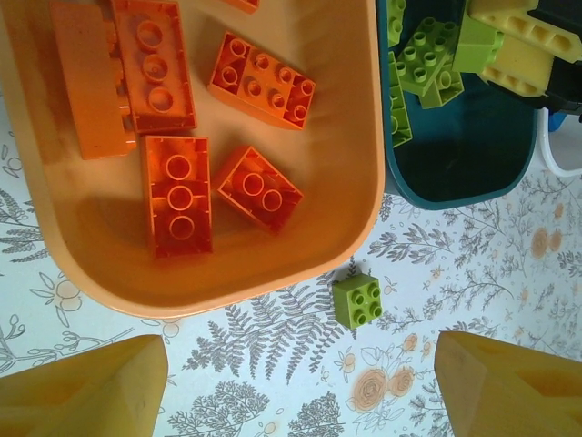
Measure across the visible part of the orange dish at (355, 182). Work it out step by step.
Real size: about 16.2 cm
Edge pixels: (22, 159), (383, 159)
Apparent size = 383 - 22 = 361 px
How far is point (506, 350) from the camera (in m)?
0.077
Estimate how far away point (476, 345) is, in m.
0.080
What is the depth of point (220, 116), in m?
0.212
